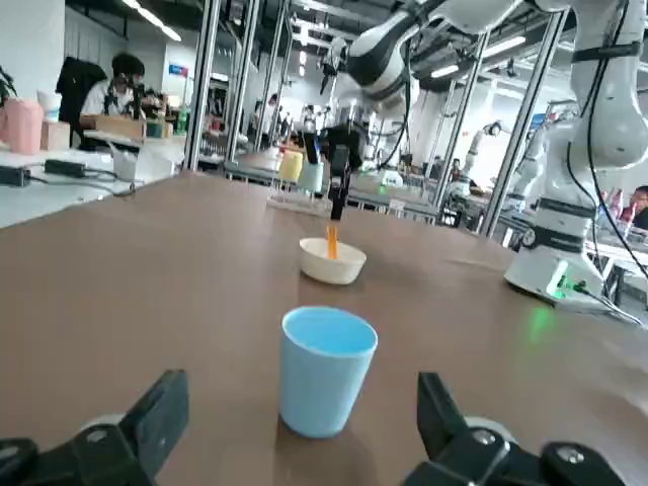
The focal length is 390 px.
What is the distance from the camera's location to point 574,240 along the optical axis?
814mm

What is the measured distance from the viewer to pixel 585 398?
0.467m

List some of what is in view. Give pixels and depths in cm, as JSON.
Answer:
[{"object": "cup", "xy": [326, 370], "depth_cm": 28.5}]

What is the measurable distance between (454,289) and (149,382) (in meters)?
0.600

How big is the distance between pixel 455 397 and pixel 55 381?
14.53 inches

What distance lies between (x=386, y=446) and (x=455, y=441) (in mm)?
256

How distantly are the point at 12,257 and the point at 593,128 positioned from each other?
97.5 cm

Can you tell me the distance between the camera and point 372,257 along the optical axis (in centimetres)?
86.7

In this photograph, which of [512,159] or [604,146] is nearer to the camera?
[604,146]

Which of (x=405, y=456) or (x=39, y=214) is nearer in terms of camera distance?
(x=405, y=456)

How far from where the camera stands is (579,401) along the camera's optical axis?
45.9 cm

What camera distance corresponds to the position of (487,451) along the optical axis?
0.090 m

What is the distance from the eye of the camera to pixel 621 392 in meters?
0.505

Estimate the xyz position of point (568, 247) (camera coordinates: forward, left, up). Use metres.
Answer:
(0.818, -0.509, 0.002)

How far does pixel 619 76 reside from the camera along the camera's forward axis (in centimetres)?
71.6

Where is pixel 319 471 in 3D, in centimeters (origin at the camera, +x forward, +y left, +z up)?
(28.2, 0.5, -16.1)

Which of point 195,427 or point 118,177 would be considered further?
point 118,177

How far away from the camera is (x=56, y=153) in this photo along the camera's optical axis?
127.0 cm
